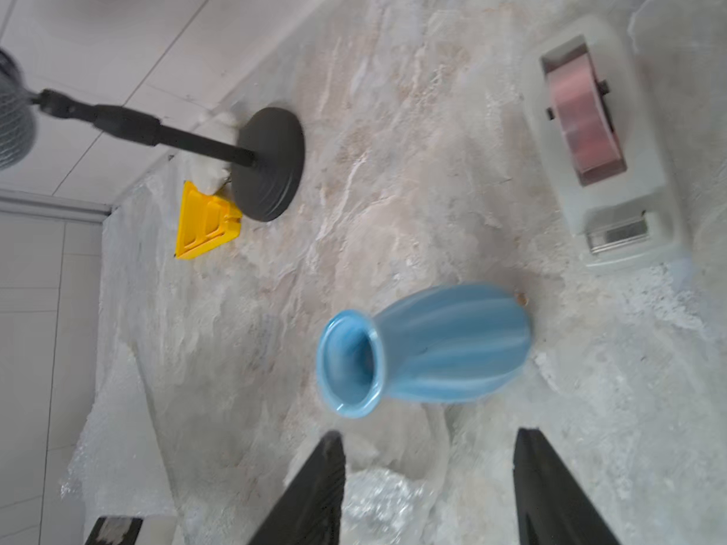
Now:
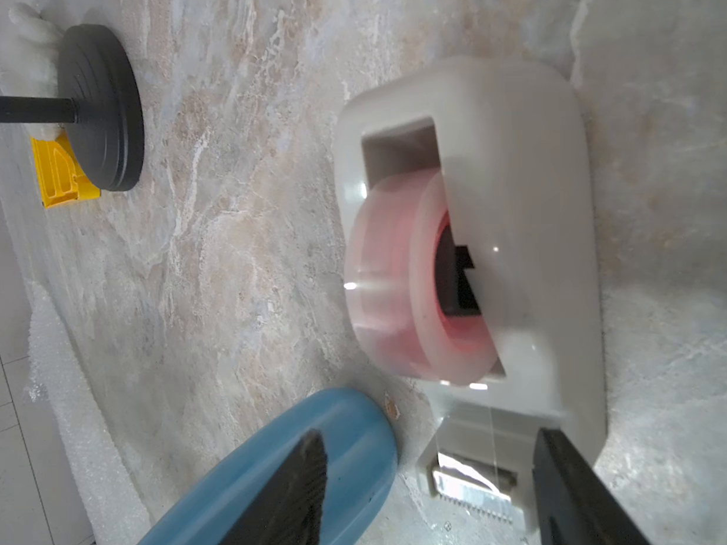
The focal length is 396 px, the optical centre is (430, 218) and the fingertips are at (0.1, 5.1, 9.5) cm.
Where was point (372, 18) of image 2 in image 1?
[506, 53]
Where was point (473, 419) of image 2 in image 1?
[604, 221]
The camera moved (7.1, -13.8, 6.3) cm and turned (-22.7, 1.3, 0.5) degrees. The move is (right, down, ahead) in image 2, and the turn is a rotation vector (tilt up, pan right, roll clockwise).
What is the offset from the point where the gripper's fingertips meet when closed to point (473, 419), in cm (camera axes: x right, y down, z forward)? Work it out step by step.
In image 1: (604, 221)
Lens distortion: small
With the camera's turn undone = (604, 221) rotated by (22.7, -1.3, -0.5) degrees = (606, 55)
Parallax in y = 55 - 419 = -364 px
Pixels from centre = 55 - 218 = -163 px
Depth = (focal length · move down - pixels from centre · move ahead) / parallax = (396 · (-13.8) - (-163) · 6.3) / (-364) = (-5464.8 - (-1026.9)) / (-364) = -4437.9 / (-364) = 12.2 cm
Right of the camera ≈ 1.3 cm
Down from the camera ≈ 5.8 cm
Offset = (right, down, depth) - fingertips = (1.3, 5.8, 12.2) - (0.1, 5.1, 9.5) = (1.2, 0.7, 2.7) cm
Is that point where the fingertips would close? no
